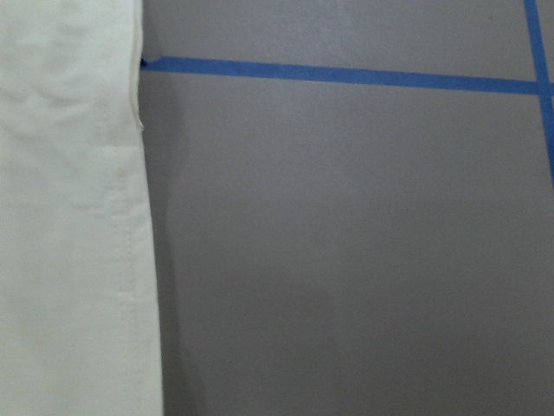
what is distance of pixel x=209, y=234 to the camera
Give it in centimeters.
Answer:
22.3 cm
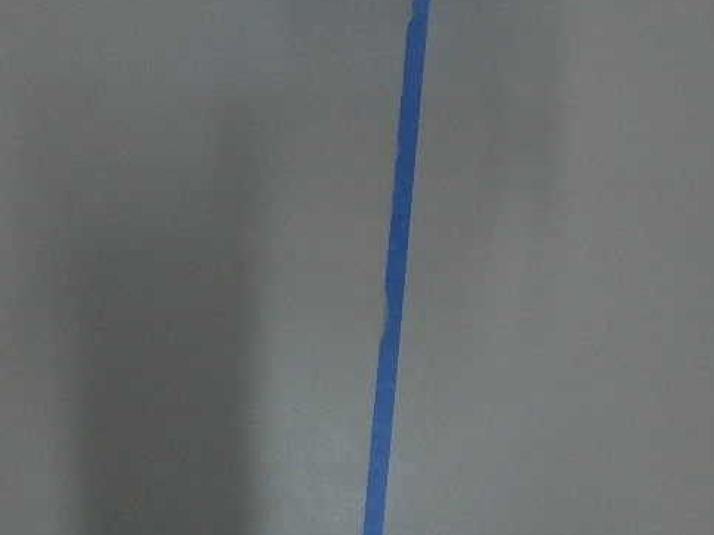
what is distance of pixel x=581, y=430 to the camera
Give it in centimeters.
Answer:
35.4 cm
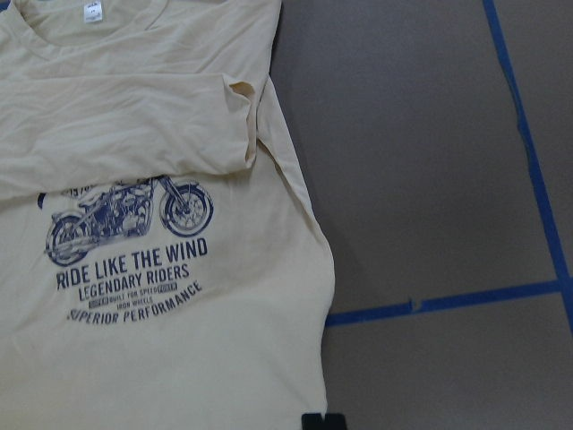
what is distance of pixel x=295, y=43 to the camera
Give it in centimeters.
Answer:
41.8 cm
